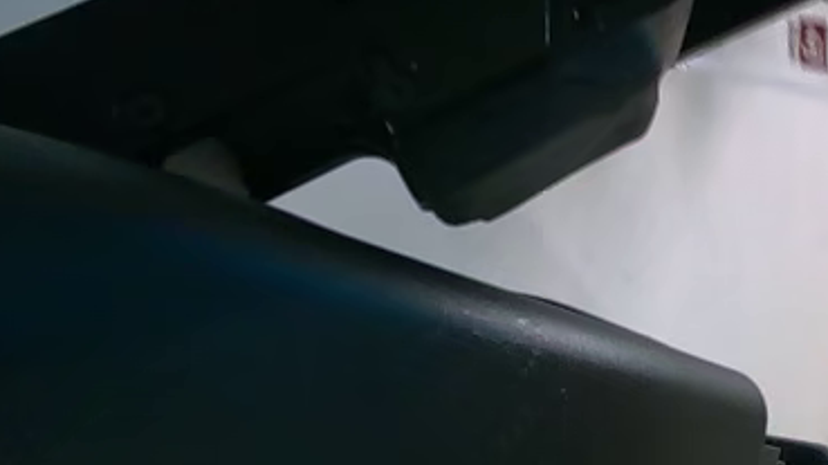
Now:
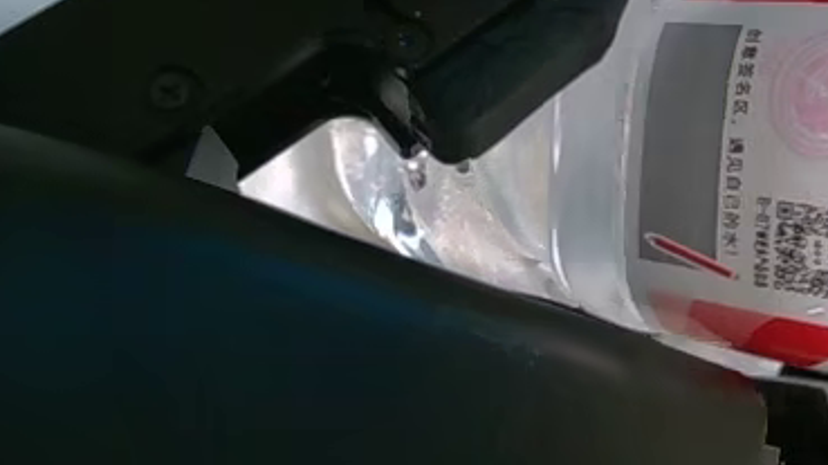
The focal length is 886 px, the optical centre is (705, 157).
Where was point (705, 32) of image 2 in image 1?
out of view
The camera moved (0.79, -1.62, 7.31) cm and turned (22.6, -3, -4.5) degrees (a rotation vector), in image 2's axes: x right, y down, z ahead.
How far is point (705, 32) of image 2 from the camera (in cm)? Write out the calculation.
Match in image 1: out of view, so can't triangulate
Depth ≈ 10.7 cm
